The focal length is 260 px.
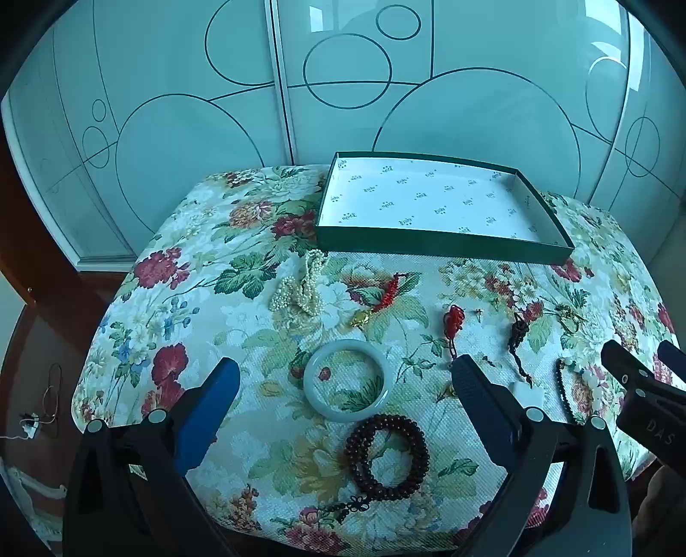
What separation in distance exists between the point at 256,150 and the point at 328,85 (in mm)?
201

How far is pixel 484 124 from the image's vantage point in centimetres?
36.8

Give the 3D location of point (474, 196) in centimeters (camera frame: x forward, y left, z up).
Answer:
(36.0, -20.0, 14.1)

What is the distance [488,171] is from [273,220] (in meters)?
0.367

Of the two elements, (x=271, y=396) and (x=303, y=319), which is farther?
(x=303, y=319)

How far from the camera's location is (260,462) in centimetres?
15.8

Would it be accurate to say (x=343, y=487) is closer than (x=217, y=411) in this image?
No

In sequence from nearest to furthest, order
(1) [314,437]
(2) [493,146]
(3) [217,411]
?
1. (3) [217,411]
2. (1) [314,437]
3. (2) [493,146]

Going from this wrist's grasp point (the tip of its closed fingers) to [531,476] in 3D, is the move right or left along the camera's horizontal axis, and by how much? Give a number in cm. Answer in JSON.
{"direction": "right", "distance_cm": 4.8}

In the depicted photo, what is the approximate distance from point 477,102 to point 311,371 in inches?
19.33

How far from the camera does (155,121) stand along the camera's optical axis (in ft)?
1.274

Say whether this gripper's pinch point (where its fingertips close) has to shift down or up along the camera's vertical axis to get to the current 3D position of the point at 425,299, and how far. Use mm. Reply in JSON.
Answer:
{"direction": "up", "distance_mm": 23}

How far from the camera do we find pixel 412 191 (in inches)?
14.43

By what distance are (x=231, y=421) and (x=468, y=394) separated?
7.07 inches

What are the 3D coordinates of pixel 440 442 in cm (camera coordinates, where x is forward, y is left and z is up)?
(16.3, -7.0, -11.7)

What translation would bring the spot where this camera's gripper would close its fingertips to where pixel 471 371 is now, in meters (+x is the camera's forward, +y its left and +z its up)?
(-0.039, -0.050, 0.001)

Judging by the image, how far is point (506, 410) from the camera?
0.066 meters

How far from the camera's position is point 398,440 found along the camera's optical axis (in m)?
0.168

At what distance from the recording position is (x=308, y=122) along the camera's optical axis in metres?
0.417

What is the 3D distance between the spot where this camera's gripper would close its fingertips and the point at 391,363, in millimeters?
91

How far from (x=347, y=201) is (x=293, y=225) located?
0.084m

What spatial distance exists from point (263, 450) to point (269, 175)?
427 mm

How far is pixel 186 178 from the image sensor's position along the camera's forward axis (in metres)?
0.517

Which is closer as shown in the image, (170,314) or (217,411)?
(217,411)

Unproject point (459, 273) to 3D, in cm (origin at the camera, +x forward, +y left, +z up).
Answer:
(26.6, -12.3, 1.5)

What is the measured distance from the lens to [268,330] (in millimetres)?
233

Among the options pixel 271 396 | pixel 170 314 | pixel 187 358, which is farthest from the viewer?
pixel 170 314
